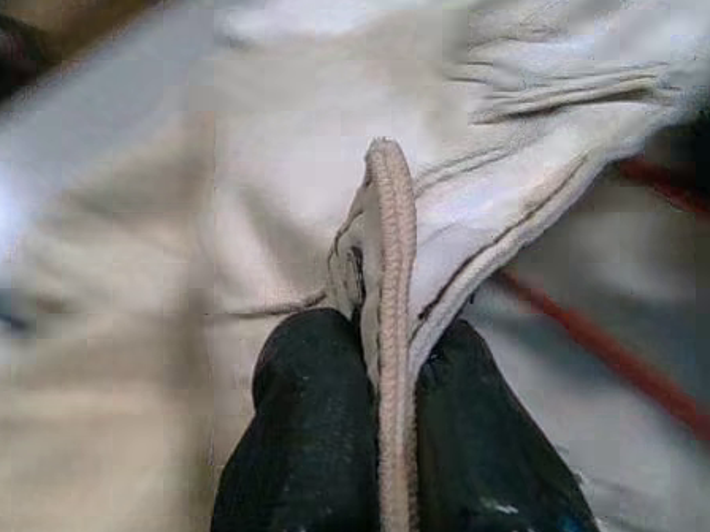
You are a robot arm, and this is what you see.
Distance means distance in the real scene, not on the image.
Going straight from the spot at pixel <316, 401> to the spot at pixel <300, 320> covers 0.6 in.
The range from the camera to the spot at pixel <344, 412> is 2.5 in.
From the viewpoint of this photo, the spot at pixel <355, 366> is 2.7 in away.
The range offset of the spot at pixel <476, 217> beyond the spot at pixel <316, 401> is 0.9 in.
